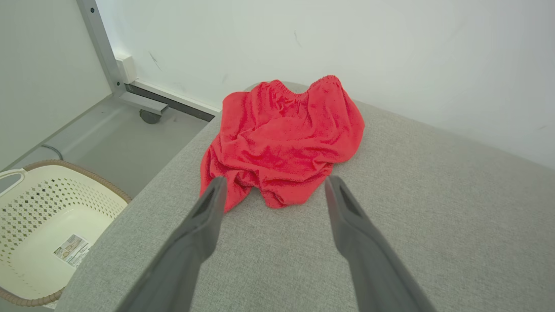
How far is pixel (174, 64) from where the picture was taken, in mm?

I'd estimate 796 millimetres.

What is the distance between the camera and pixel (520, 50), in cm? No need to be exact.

Roughly 46 centimetres from the viewpoint.

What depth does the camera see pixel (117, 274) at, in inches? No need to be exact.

Maybe 9 inches.

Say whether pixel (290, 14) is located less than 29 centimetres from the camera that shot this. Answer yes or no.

no

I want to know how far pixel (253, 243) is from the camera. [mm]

The depth is 245 millimetres.

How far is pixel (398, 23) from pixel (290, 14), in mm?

That's roughly 233 millimetres.

